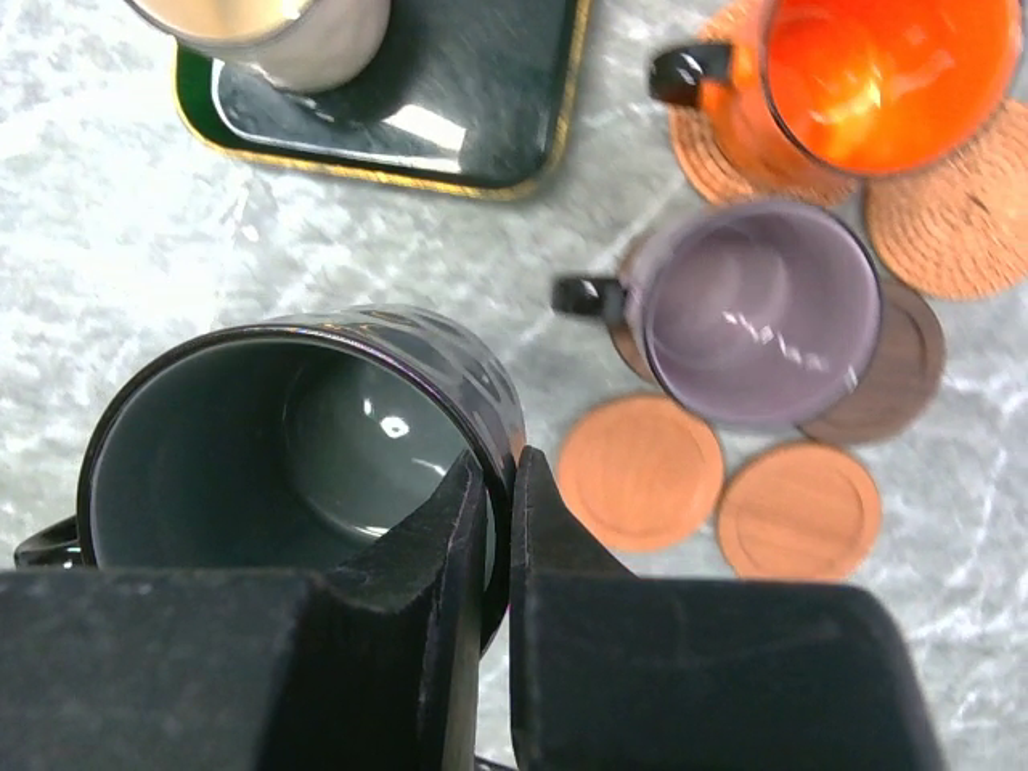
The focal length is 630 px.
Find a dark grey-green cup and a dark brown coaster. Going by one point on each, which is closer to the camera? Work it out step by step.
Dark grey-green cup: pixel (273, 466), depth ≈ 18.2 cm
Dark brown coaster: pixel (892, 378), depth ≈ 32.8 cm
Comparison: 18.2 < 32.8
Closer: dark grey-green cup
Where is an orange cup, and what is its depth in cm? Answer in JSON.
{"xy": [884, 73], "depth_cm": 28.0}
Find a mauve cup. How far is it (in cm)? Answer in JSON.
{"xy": [747, 314], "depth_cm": 31.5}
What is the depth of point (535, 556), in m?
0.08
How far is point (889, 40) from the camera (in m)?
0.27
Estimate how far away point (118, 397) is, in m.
0.12
